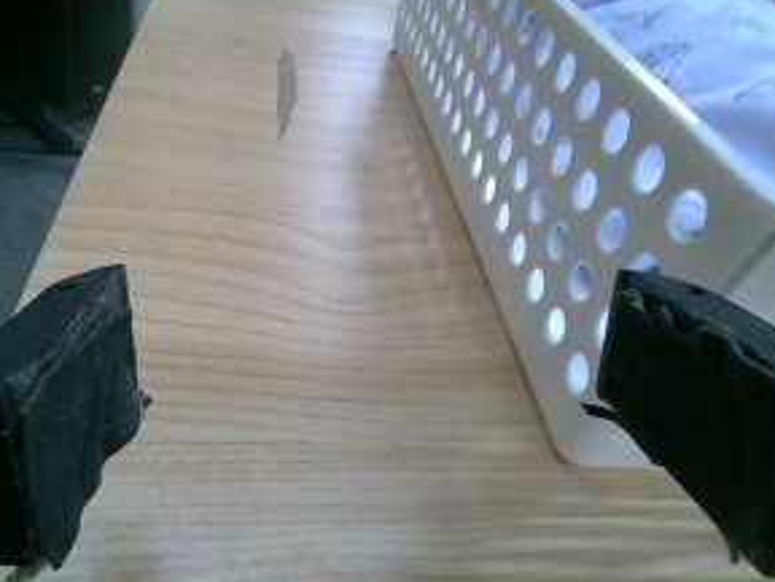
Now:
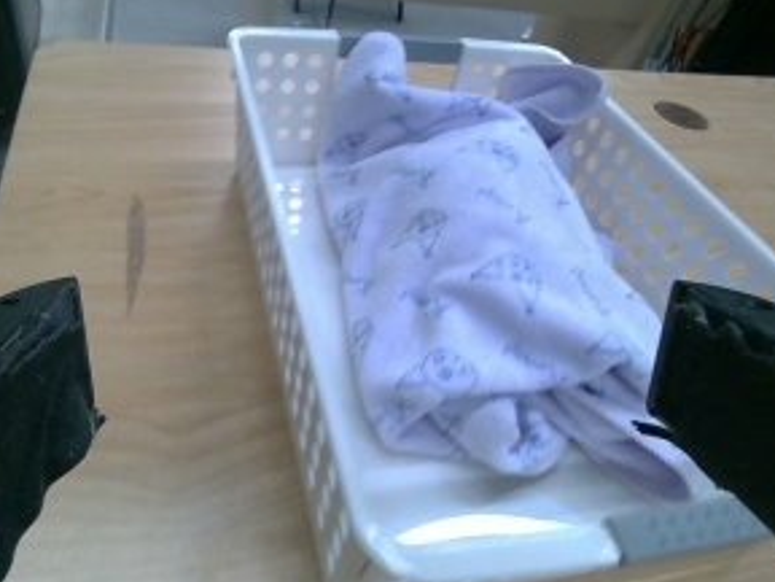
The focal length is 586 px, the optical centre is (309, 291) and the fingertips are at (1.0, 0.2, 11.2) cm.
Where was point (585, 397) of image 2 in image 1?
out of view
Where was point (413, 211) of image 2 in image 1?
[635, 51]
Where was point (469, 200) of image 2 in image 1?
[721, 28]
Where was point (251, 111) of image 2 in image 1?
out of view
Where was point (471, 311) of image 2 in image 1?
[737, 138]
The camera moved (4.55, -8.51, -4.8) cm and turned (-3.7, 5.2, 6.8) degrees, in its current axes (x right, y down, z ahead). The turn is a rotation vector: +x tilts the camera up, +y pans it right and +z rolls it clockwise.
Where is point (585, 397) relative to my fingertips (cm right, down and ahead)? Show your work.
Match in image 1: out of view, so can't triangulate
Depth by eye ≈ 23.5 cm
Right of the camera = (x - centre x) × depth / focal length = (585 - 309) × 23.5 / 586 = 11.1 cm
Down from the camera = (y - centre y) × depth / focal length = (397 - 291) × 23.5 / 586 = 4.3 cm
Offset = (right, down, depth) - fingertips = (11.1, 4.3, 23.5) - (1.0, 0.2, 11.2) = (10.1, 4.1, 12.3) cm
Would the fingertips close on that exact spot? no
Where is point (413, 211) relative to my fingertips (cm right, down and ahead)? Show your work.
Match in image 1: (635, 51)
Lens distortion: small
With the camera's turn undone = (635, 51) rotated by (3.7, -5.2, -6.8) degrees = (545, -17)
Parallax in y = -17 - 211 = -228 px
Pixels from centre = -17 - 291 = -308 px
Depth = (focal length × move down - pixels from centre × move ahead) / parallax = (586 × (-8.51) - (-308) × (-4.8)) / (-228) = (-4986.86 - 1478.4) / (-228) = -6465.26 / (-228) = 28.4 cm
Right of the camera = (x - centre x) × depth / focal length = (413 - 309) × 28.4 / 586 = 5.0 cm
Down from the camera = (y - centre y) × depth / focal length = (211 - 291) × 28.4 / 586 = -3.9 cm
Offset = (right, down, depth) - fingertips = (5.0, -3.9, 28.4) - (1.0, 0.2, 11.2) = (4.0, -4.1, 17.2) cm
Would the fingertips close on that exact spot? no
